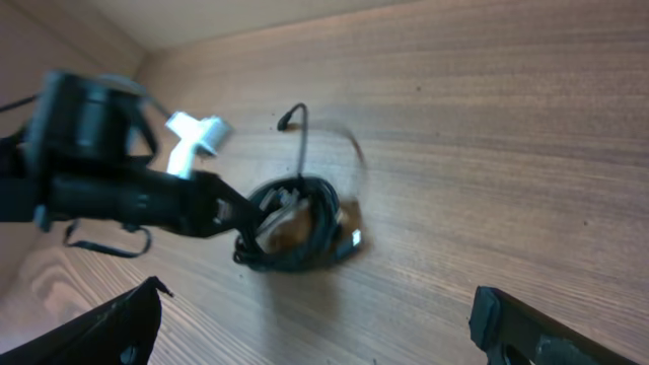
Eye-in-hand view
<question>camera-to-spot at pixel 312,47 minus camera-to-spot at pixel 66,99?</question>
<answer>It's 295 mm farther away.</answer>
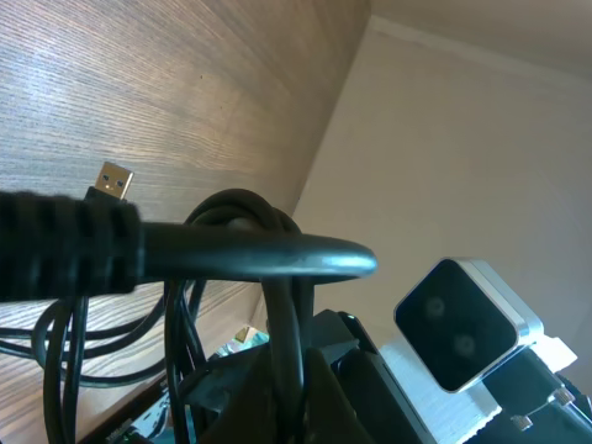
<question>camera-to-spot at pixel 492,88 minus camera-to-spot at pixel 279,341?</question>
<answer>It's 746 mm farther away.</answer>
